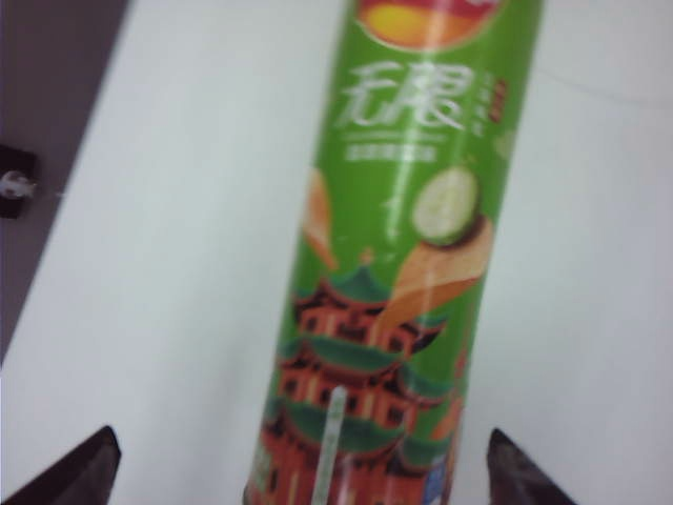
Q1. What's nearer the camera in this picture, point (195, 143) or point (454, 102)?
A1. point (454, 102)

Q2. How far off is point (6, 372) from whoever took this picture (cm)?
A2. about 22 cm

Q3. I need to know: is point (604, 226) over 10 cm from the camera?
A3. yes

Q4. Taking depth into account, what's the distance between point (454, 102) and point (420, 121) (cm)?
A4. about 1 cm

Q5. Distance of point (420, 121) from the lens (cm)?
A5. about 13 cm

